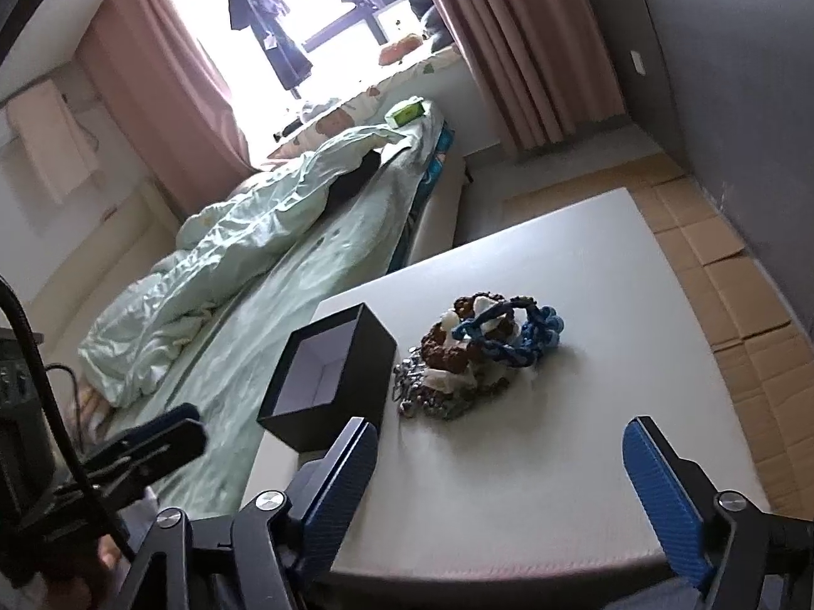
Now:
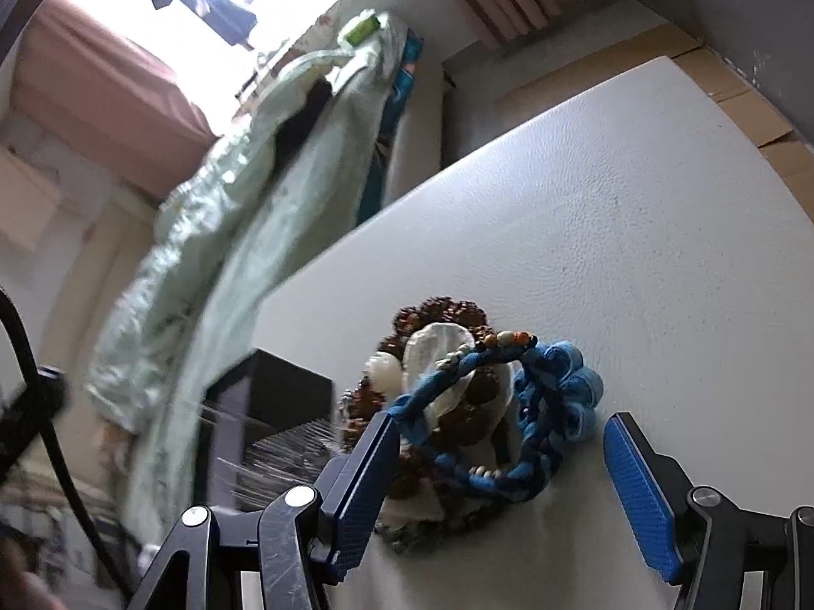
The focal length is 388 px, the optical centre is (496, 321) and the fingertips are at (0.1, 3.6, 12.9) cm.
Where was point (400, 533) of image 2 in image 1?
[450, 395]
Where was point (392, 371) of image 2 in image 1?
[456, 320]
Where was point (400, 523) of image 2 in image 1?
[451, 389]
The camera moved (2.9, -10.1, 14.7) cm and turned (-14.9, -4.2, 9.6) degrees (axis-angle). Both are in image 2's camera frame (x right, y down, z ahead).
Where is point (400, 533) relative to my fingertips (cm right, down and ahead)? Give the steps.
In image 1: (450, 395)
Lens distortion: too large to triangulate
Depth ≈ 14.0 cm
Right of the camera ≈ -4.0 cm
Down from the camera ≈ 8.8 cm
From the fingertips = (right, down, depth) - fingertips = (-4.0, 8.8, 14.0) - (0.1, 3.6, 12.9) = (-4.1, 5.2, 1.1) cm
Between the fingers? no
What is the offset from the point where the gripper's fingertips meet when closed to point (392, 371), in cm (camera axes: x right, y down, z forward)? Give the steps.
In image 1: (456, 320)
Lens distortion: small
Corrected for the turn = (456, 320) rotated by (14.9, 4.2, -9.6) degrees = (476, 222)
Parallax in y = 222 - 371 = -149 px
Pixels from centre = 222 - 321 = -99 px
Depth = (focal length * move down - pixels from centre * move ahead) / parallax = (388 * (-10.1) - (-99) * 14.7) / (-149) = (-3918.8 - (-1455.3)) / (-149) = -2463.5 / (-149) = 16.5 cm
Right of the camera ≈ -4.6 cm
Down from the camera ≈ 2.2 cm
From the fingertips = (right, down, depth) - fingertips = (-4.6, 2.2, 16.5) - (0.1, 3.6, 12.9) = (-4.7, -1.4, 3.6) cm
Between the fingers? no
